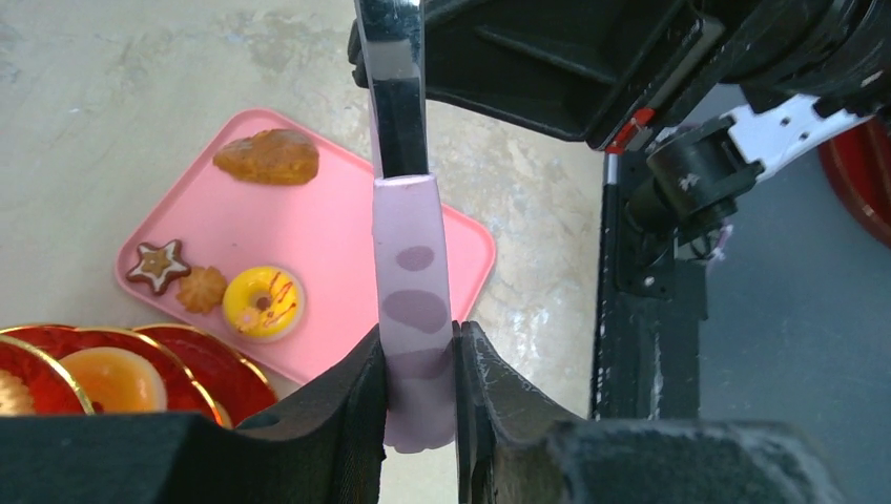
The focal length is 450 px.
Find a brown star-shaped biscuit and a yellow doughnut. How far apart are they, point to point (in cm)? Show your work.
Brown star-shaped biscuit: at (162, 267), depth ≈ 39.8 cm
Yellow doughnut: at (264, 299), depth ≈ 39.3 cm
Offset across the image ≈ 9.8 cm
Depth offset = 39.8 − 39.3 = 0.5 cm
Distance = √(offset across the image² + depth offset²) = √(9.8² + 0.5²) = 9.8 cm
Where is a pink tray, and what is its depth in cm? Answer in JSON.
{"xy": [246, 225], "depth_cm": 43.6}
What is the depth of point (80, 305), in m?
0.390
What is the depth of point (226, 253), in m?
0.424
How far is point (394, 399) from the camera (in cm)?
12.7
